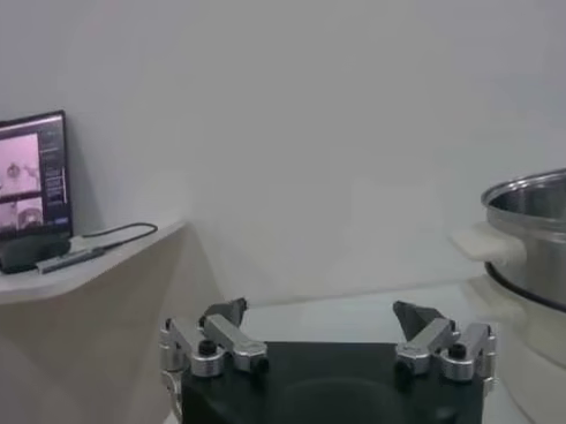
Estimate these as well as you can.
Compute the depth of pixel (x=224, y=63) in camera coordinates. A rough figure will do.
29 in
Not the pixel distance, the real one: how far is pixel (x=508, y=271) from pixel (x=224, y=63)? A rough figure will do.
24 in
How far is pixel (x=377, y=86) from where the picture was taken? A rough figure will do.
27 in
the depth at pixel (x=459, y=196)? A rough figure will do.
27 in
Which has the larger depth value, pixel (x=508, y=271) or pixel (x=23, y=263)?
pixel (x=23, y=263)
